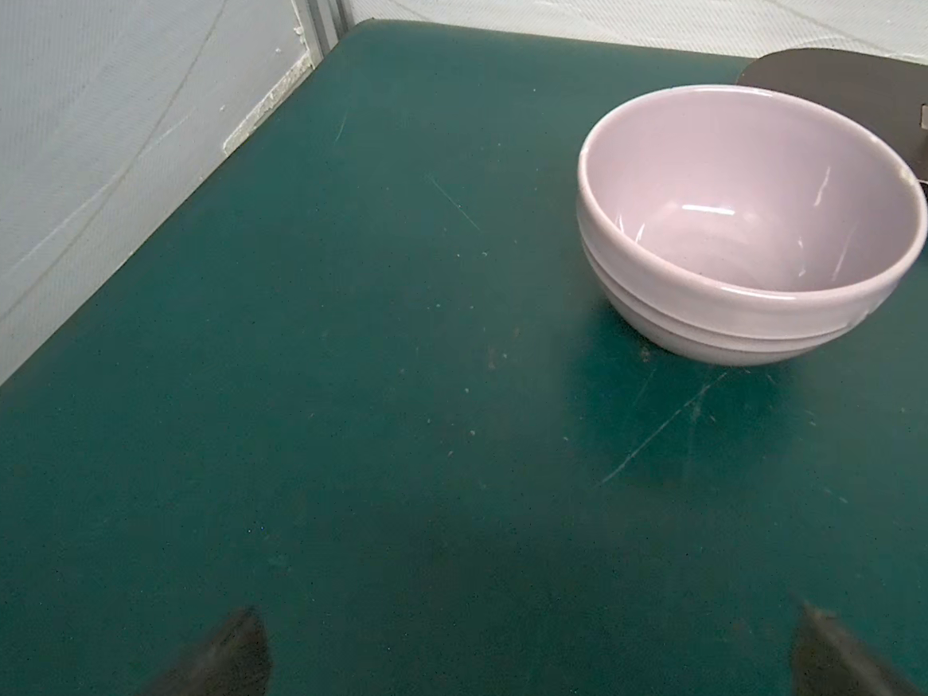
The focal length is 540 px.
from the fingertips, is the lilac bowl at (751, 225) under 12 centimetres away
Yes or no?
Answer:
no
